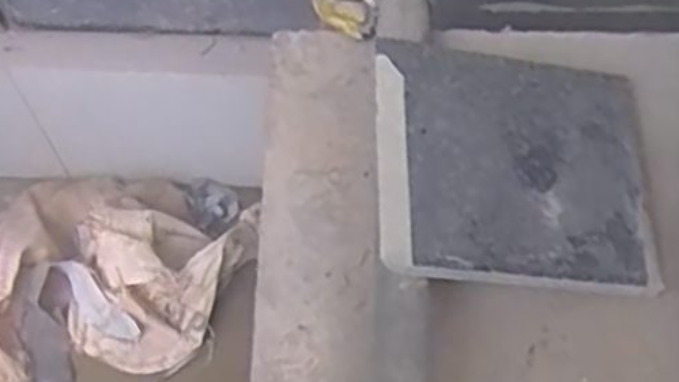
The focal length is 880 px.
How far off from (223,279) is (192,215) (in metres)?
0.155

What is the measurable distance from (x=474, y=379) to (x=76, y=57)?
0.872 m

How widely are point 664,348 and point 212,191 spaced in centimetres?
101.2

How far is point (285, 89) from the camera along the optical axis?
2.695ft

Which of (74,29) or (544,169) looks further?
(74,29)

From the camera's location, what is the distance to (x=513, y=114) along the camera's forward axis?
757 millimetres

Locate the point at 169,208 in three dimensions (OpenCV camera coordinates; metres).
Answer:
(-0.302, 0.031, 1.550)

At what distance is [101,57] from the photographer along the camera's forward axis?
1.320 metres

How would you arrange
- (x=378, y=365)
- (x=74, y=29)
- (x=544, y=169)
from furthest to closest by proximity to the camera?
(x=74, y=29)
(x=544, y=169)
(x=378, y=365)

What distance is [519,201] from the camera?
0.720 meters

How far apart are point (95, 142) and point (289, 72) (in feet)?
2.467

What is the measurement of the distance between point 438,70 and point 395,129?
3.33 inches

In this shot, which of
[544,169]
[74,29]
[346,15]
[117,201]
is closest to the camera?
[544,169]

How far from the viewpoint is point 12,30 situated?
4.296 ft

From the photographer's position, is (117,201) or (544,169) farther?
(117,201)

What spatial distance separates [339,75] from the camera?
0.832m

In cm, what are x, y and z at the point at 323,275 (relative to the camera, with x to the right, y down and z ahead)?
(-1.4, 7.1, 73.9)

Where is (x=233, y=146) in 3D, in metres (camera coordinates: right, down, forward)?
(-0.185, -0.078, 1.522)

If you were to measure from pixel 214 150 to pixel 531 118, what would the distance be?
2.817ft

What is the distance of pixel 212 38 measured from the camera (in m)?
1.308

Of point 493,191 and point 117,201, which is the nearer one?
point 493,191

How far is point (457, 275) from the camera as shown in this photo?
68.3cm

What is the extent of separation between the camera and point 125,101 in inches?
54.24
